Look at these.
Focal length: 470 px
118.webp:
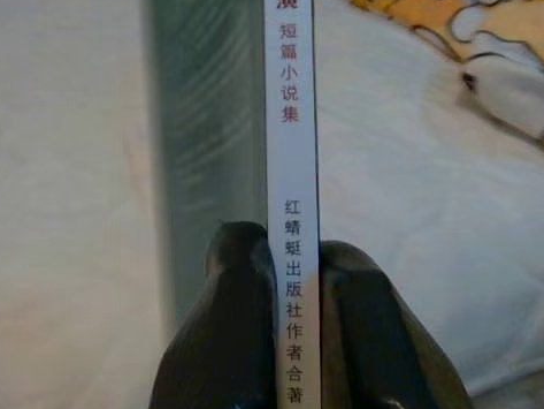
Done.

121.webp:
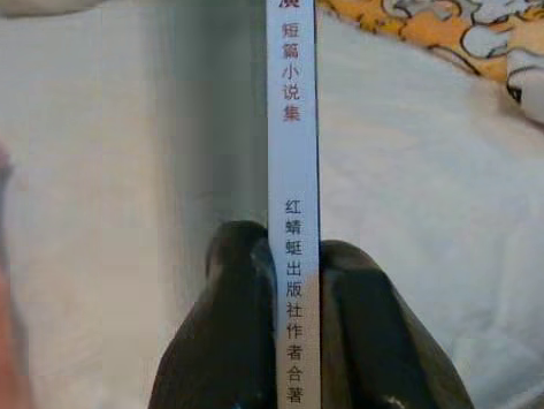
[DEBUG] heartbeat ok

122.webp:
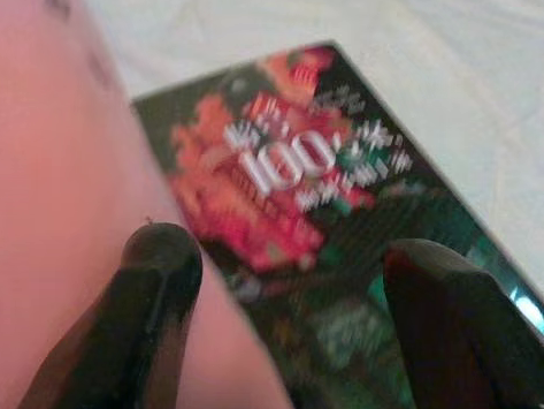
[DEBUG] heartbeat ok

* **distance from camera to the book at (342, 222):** 21.2 cm
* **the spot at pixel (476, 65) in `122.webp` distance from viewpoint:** 29.7 cm
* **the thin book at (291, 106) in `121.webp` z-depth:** 8.5 cm
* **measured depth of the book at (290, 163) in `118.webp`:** 8.4 cm
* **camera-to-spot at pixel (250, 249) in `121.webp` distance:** 8.4 cm
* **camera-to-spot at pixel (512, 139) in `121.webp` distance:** 52.9 cm
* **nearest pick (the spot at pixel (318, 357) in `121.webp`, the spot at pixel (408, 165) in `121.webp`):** the spot at pixel (318, 357) in `121.webp`
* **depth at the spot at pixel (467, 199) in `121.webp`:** 45.0 cm
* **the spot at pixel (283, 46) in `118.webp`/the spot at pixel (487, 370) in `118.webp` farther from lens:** the spot at pixel (487, 370) in `118.webp`
